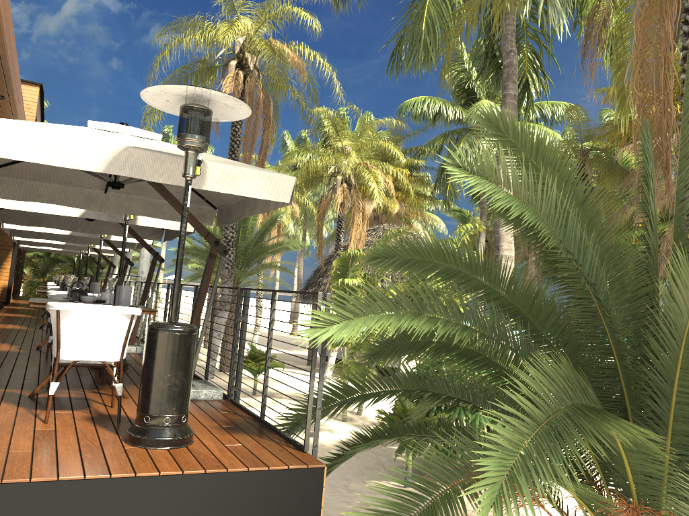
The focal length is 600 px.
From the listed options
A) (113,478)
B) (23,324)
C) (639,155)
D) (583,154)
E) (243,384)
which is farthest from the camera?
(583,154)

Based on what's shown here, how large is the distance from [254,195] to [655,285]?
117 inches

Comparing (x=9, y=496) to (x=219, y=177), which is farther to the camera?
(x=219, y=177)

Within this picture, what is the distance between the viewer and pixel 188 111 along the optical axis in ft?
12.5

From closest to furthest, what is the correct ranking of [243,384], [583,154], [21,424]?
1. [21,424]
2. [243,384]
3. [583,154]

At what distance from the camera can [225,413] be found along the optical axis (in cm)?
465

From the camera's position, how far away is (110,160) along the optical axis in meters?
4.02

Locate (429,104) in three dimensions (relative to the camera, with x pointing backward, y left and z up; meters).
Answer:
(-28.12, -4.01, 6.71)

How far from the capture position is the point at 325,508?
7954 mm

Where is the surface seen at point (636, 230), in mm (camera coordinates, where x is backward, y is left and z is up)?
(-27997, -13720, 776)

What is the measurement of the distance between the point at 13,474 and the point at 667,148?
5.83 meters

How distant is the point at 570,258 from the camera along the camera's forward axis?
12.3 feet

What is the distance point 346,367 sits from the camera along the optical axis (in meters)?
12.6

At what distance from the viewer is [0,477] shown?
277cm

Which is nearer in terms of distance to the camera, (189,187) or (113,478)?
(113,478)

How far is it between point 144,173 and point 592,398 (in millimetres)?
3166

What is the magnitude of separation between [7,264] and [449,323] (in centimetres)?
1859

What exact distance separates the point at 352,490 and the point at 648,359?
5.97 meters

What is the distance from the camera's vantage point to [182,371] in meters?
3.60

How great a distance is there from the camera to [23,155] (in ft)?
12.5

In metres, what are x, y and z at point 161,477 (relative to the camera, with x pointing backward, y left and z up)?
(-3.05, 0.93, -1.18)

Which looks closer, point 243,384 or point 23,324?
point 23,324

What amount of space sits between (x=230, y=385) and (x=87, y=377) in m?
1.57
